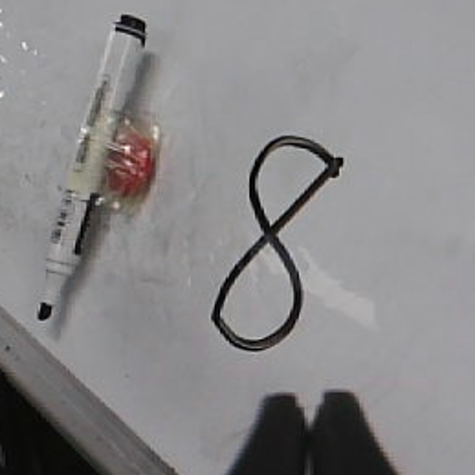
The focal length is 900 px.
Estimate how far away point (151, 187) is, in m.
0.395
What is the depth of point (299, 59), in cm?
36.8
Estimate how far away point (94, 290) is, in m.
0.398
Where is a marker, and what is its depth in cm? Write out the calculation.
Location: (129, 33)
Endpoints: (49, 317), (134, 17)
Span in pixels = sqrt((134 - 49)^2 + (317 - 17)^2) = 312 px
Actual span ≈ 14.0 cm
Depth = focal length * actual span / span in pixels = 900 * 14.0 / 312 = 40.4 cm
